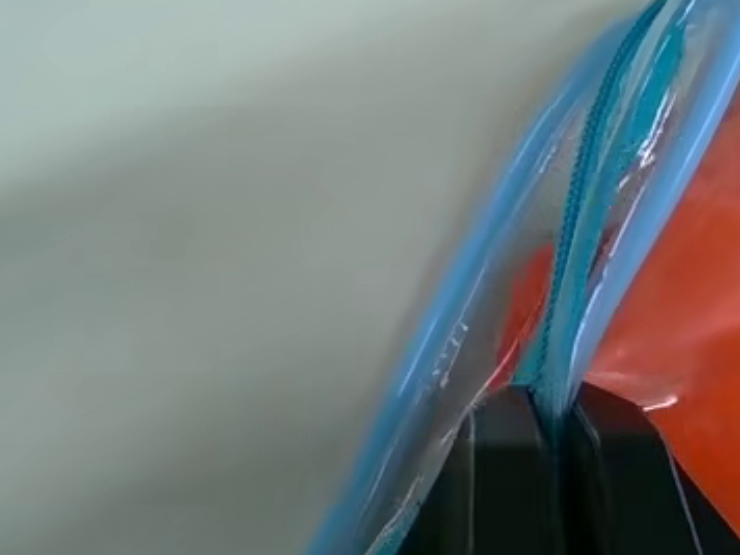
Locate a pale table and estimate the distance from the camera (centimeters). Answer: (113, 192), 15 centimeters
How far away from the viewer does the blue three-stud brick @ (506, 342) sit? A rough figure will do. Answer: The camera can't see the blue three-stud brick from here.
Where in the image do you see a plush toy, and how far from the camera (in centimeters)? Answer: I can't tell, because I don't see any plush toy.
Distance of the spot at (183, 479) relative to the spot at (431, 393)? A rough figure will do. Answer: 4 centimeters.
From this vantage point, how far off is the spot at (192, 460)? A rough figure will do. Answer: 13 centimeters.
